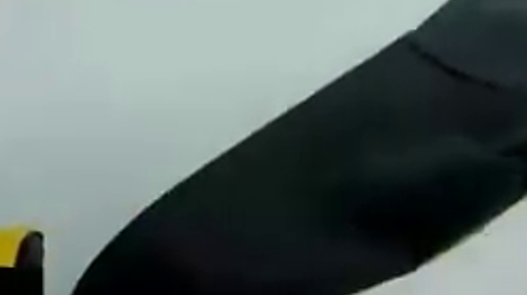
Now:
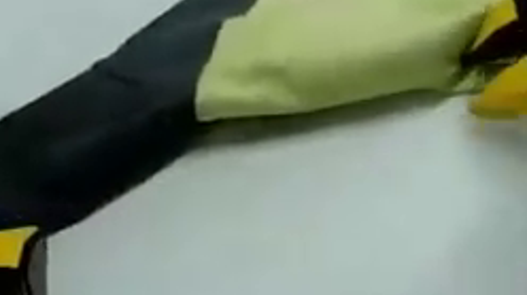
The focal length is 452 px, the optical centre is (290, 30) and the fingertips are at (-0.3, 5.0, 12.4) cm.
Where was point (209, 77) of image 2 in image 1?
out of view
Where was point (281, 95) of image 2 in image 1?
out of view
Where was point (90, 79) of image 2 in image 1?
[409, 64]
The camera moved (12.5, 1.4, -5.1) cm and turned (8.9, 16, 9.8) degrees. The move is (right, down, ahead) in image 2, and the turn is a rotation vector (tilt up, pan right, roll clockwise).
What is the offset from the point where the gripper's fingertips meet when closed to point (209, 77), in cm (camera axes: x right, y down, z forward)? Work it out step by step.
Same point in image 1: out of view, so can't triangulate
Depth by eye ≈ 23.2 cm
Right of the camera = (x − centre x) × depth ÷ focal length = (209 − 290) × 23.2 ÷ 452 = -4.2 cm
Down from the camera = (y − centre y) × depth ÷ focal length = (77 − 30) × 23.2 ÷ 452 = 2.4 cm
Offset = (right, down, depth) − fingertips = (-4.2, 2.4, 23.2) − (-0.3, 5.0, 12.4) = (-3.9, -2.6, 10.8) cm
If I closed now, would that point be between the fingertips? no
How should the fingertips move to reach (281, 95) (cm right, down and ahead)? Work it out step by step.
Same point in image 1: out of view, so can't triangulate
Depth by eye ≈ 22.6 cm
Right of the camera = (x − centre x) × depth ÷ focal length = (281 − 290) × 22.6 ÷ 452 = -0.5 cm
Down from the camera = (y − centre y) × depth ÷ focal length = (95 − 30) × 22.6 ÷ 452 = 3.2 cm
Offset = (right, down, depth) − fingertips = (-0.5, 3.2, 22.6) − (-0.3, 5.0, 12.4) = (-0.2, -1.8, 10.2) cm
If I closed now, would that point be between the fingertips? no
